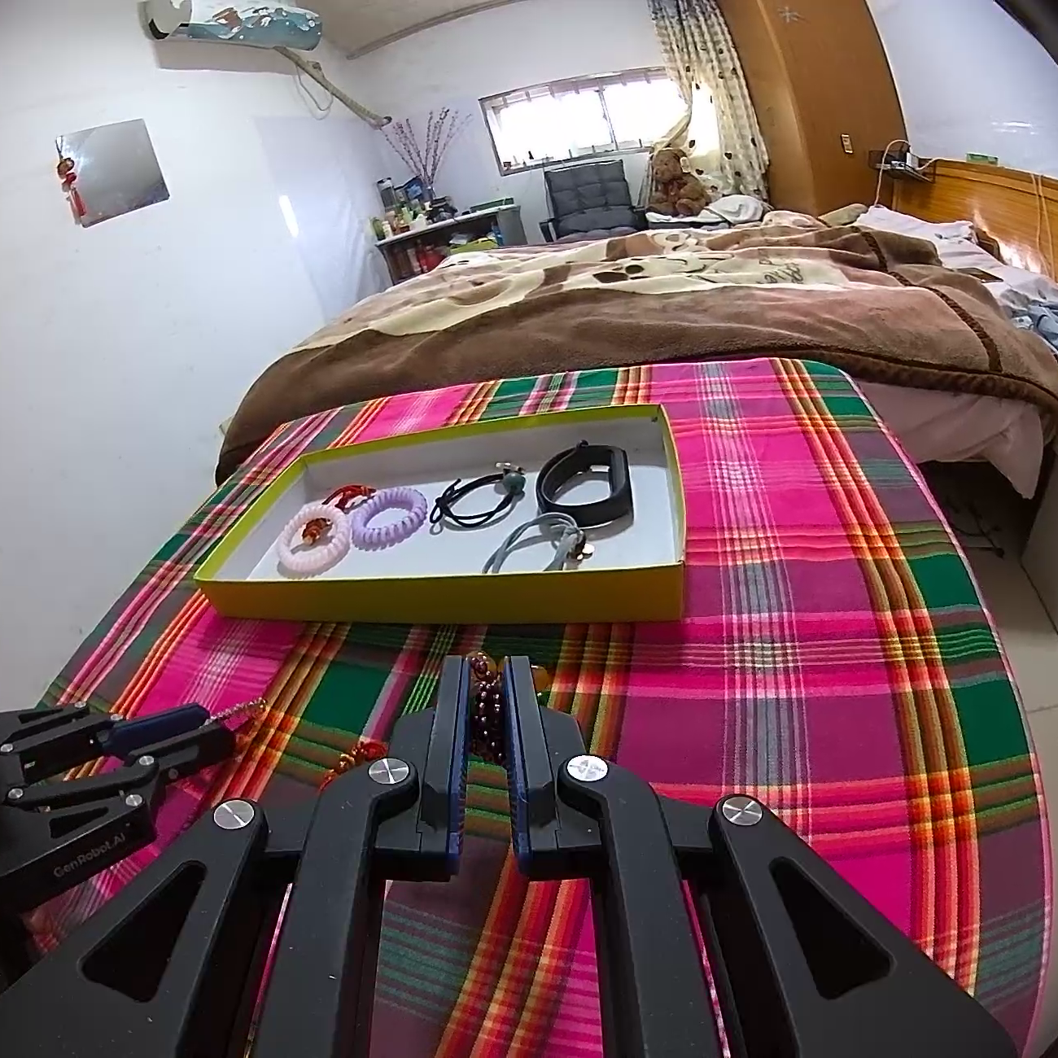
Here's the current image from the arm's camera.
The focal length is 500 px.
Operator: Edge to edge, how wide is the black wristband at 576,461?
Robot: around 2.1in
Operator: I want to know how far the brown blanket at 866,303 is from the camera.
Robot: around 23.0in
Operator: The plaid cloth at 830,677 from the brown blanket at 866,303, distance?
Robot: around 32.0in
